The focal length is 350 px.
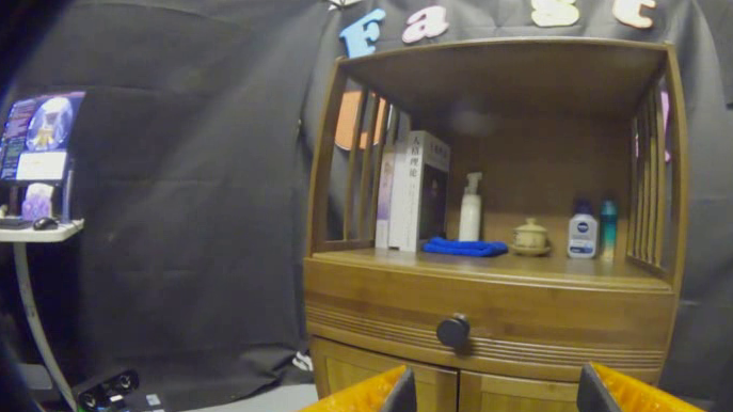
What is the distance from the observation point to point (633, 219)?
54.0 cm

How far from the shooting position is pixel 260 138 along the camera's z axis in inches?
53.80

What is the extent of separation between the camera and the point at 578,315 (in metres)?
0.332

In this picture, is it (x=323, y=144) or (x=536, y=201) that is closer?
(x=323, y=144)

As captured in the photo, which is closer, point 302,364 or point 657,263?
point 657,263

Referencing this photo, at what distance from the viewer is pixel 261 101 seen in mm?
1356

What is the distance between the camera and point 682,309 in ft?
2.198

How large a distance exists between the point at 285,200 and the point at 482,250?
101.1cm

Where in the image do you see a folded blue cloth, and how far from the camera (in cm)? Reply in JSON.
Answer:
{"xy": [464, 247], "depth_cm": 63.4}

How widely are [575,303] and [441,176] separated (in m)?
0.487

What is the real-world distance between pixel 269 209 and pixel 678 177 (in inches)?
52.70

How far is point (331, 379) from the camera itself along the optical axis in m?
0.531

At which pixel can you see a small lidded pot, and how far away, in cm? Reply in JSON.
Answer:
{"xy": [530, 237], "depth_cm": 62.8}

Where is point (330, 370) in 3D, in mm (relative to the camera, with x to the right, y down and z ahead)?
(-82, 306, 531)

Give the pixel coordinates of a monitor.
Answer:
[40, 137]

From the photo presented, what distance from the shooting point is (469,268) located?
459 millimetres

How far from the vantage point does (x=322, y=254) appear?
0.574m

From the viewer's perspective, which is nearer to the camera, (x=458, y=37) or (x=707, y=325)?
(x=707, y=325)

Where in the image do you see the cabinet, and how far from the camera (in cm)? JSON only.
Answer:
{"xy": [493, 295], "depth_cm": 39.2}

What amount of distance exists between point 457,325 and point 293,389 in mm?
1229

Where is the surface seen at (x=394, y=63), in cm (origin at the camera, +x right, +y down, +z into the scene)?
(2.8, -29.3, 58.7)
